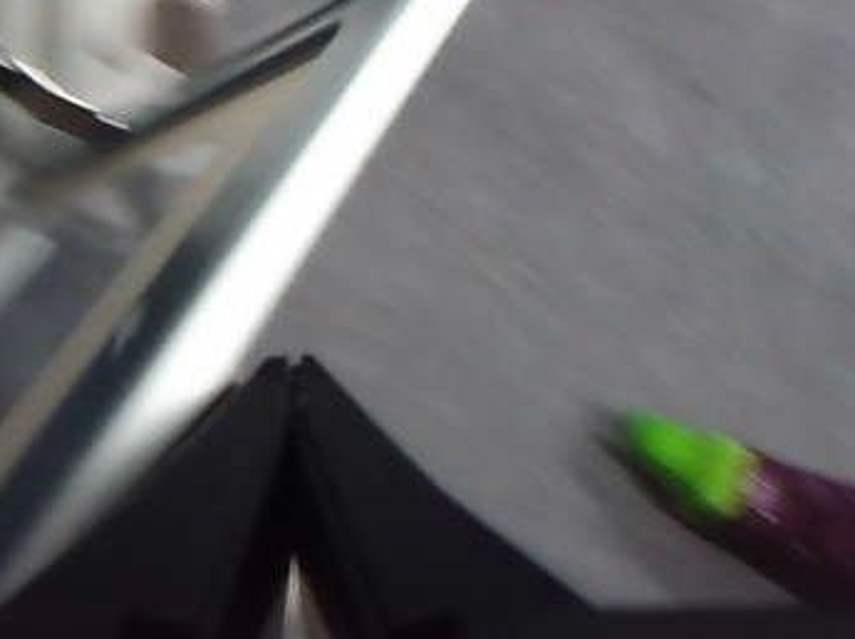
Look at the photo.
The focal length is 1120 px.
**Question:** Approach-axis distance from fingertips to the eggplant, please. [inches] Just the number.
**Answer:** 5.2

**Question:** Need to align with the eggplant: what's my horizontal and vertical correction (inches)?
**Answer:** 5.4 to the right / 4.7 down

